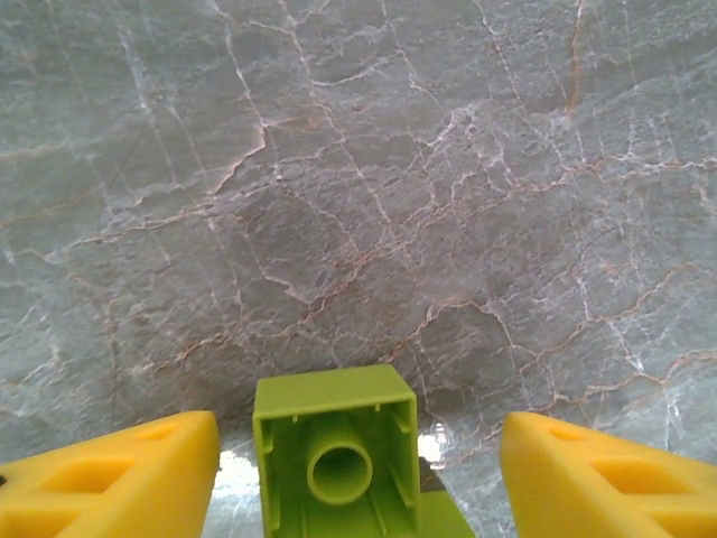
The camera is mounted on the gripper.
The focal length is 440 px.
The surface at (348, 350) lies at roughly 10.8 cm from the camera.
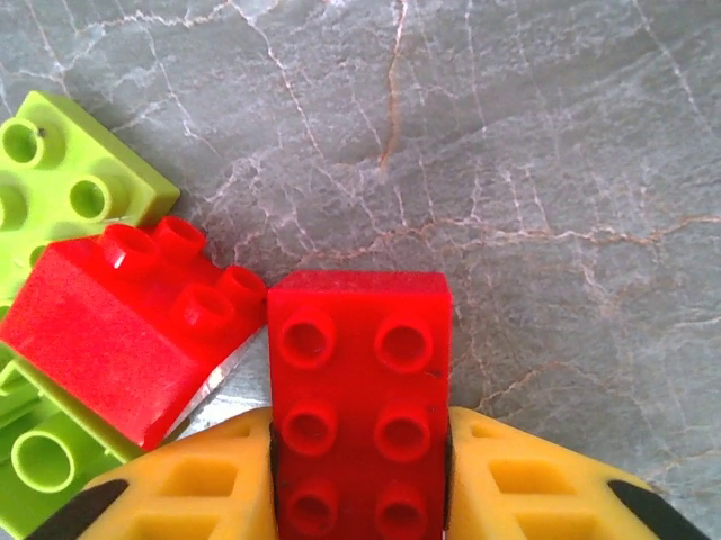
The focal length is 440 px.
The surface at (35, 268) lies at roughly 6.7 cm from the camera.
